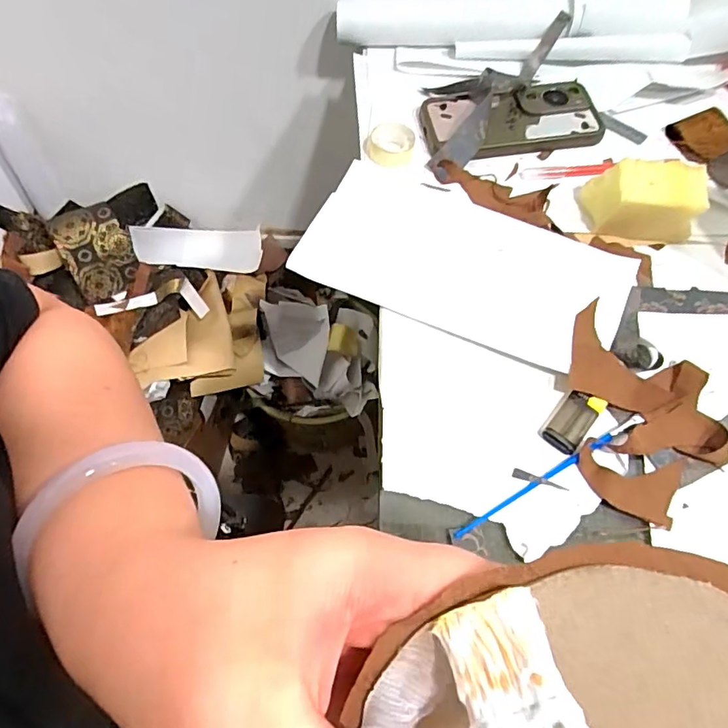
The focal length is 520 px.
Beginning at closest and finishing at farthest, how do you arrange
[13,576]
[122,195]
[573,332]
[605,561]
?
[605,561] < [13,576] < [573,332] < [122,195]

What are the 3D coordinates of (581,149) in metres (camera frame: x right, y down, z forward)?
(0.199, -0.197, 0.475)

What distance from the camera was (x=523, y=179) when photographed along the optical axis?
461 millimetres

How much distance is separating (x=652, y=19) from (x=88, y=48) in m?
0.531

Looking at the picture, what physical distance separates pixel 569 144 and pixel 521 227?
12.5cm

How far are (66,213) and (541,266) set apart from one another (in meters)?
0.686

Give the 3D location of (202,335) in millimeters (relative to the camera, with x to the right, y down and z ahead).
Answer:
(-232, -41, 748)

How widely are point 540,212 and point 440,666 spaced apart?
0.371 meters

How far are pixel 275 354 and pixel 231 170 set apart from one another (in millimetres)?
286

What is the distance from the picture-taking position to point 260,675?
13.2 cm

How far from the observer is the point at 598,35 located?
515 millimetres

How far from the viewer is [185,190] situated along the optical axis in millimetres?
755

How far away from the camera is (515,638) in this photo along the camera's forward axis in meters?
0.128

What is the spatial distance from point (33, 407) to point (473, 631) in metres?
0.215

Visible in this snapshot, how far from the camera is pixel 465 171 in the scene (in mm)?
461

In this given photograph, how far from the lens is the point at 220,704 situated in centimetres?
13.0

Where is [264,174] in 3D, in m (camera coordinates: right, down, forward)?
(-0.151, -0.287, 0.785)

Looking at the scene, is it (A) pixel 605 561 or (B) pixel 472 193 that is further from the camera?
(B) pixel 472 193

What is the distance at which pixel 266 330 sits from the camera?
0.810m

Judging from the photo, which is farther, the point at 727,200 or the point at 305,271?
the point at 727,200

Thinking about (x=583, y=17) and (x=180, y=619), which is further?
(x=583, y=17)

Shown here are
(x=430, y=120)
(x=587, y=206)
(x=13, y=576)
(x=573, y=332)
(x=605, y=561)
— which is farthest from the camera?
(x=430, y=120)

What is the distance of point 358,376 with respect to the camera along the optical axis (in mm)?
842
